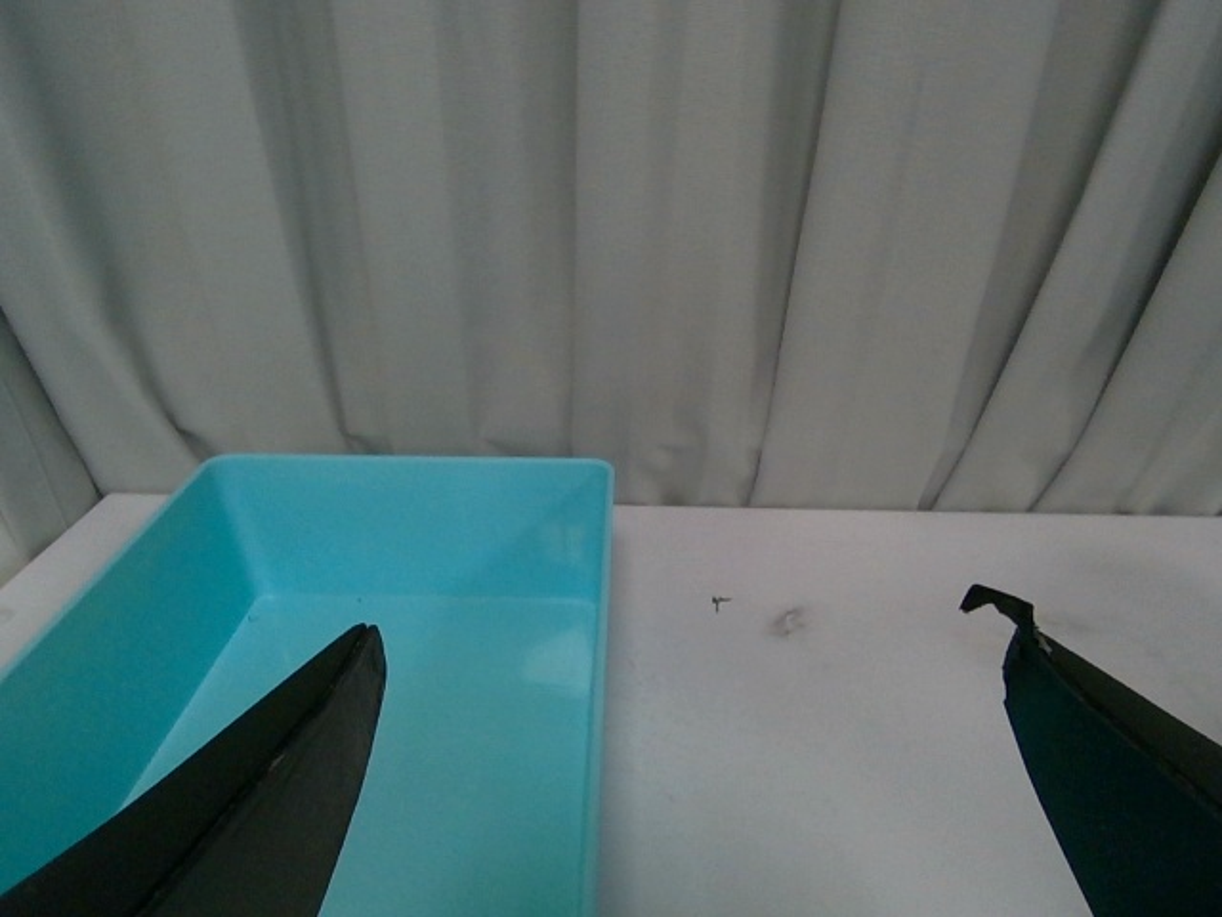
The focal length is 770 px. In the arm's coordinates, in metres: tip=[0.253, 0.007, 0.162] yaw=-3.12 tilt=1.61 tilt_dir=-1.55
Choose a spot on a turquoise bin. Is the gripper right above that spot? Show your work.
Turquoise bin: pixel (403, 633)
Where the gripper would land: below the picture
Gap right in the picture ≈ -0.130 m
Gap up in the picture ≈ 0.286 m
Picture right, in the arm's axes = (cos(yaw), sin(yaw)) = (cos(-3.12), sin(-3.12)) = (-1.000, -0.022)
Picture up, in the arm's axes = (-sin(yaw), cos(yaw)) = (0.022, -1.000)
Move = gap right × picture right + gap up × picture up = -0.130 × (-1.000, -0.022) + 0.286 × (0.022, -1.000) = (0.136, -0.283) m
Goal = tip + move = (0.253, 0.007) + (0.136, -0.283) = (0.389, -0.276) m
Distance to move = √(0.136² + (-0.283)²) = 0.314 m
Lined up (within 0.02 m)? 0.314 ≥ 0.02, so no
